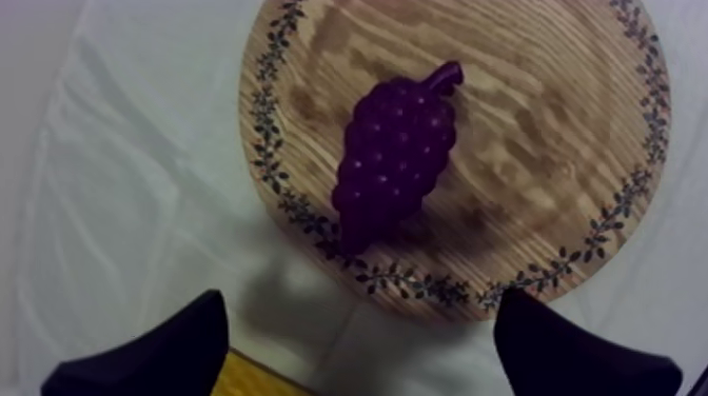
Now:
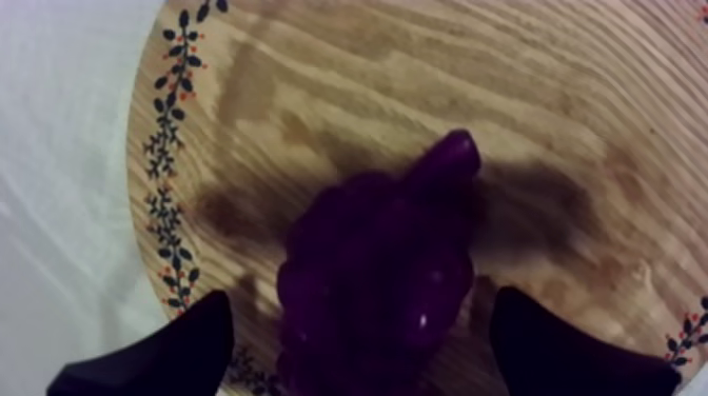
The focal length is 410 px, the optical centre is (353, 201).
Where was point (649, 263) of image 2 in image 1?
[573, 164]
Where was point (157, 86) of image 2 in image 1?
[271, 25]
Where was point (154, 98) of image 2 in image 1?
[268, 32]
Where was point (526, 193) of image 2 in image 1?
[492, 108]
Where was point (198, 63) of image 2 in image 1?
[302, 15]
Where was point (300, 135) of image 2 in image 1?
[361, 63]
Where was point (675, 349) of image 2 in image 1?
[597, 228]
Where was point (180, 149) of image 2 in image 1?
[283, 64]
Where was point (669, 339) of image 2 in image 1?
[591, 219]
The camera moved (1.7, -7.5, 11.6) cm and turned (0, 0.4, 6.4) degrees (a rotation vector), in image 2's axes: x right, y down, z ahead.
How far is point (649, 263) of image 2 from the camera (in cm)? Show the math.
Match in image 1: (573, 164)
Lens distortion: too large to triangulate
Estimated depth ≈ 15.3 cm
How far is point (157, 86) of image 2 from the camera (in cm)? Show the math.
Match in image 1: (271, 25)
Lens distortion: too large to triangulate
Estimated depth ≈ 18.9 cm
